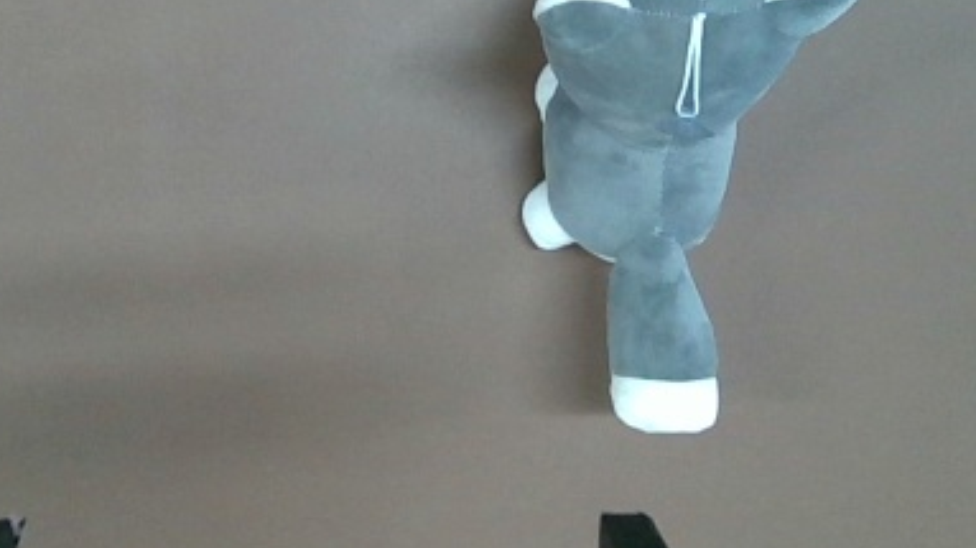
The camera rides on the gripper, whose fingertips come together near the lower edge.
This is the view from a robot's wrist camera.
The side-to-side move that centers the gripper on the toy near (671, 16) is 141 mm to the right.
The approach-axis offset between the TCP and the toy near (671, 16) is 274 mm.
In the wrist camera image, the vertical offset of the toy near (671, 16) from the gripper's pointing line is 97 mm up.
